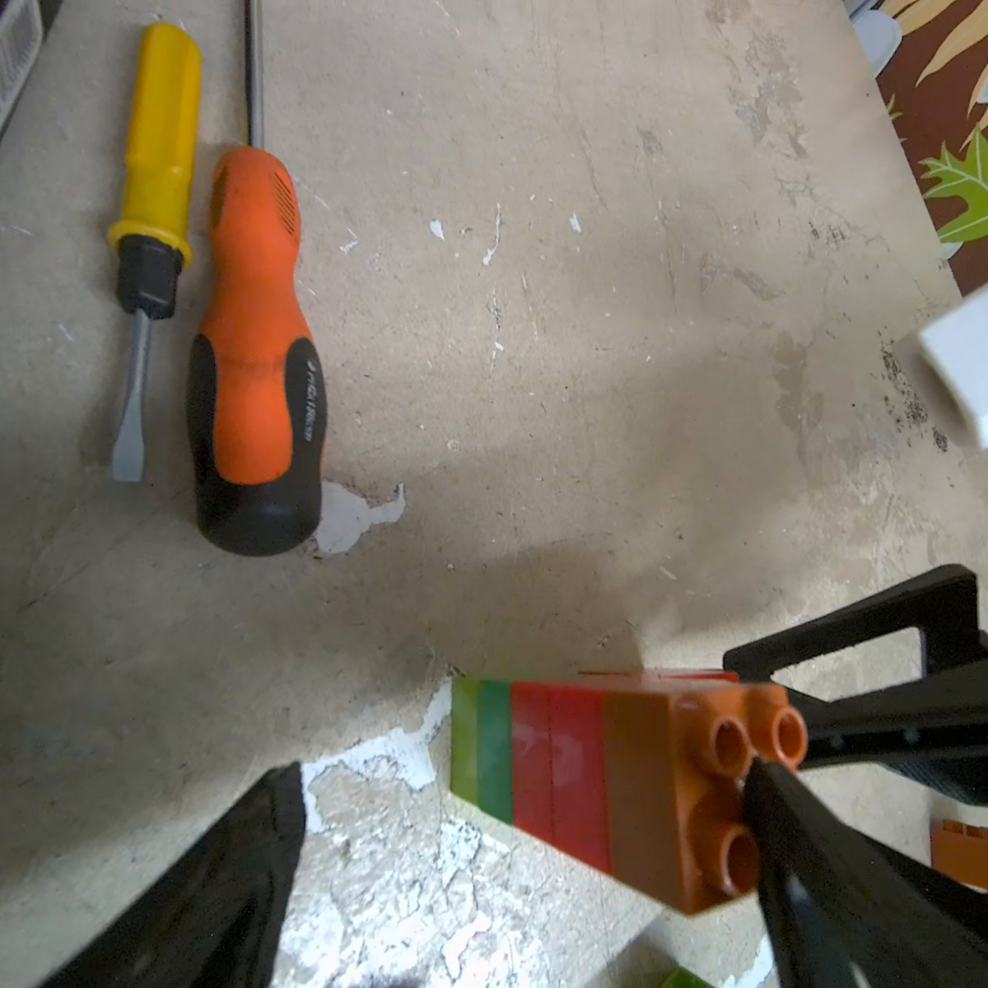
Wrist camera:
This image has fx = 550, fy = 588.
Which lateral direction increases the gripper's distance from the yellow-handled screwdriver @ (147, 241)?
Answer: right
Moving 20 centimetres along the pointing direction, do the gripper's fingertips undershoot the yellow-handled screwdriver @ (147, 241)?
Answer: nope
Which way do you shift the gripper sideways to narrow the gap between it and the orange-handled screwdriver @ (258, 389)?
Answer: left
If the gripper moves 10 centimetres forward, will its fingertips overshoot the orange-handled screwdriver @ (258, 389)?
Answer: yep
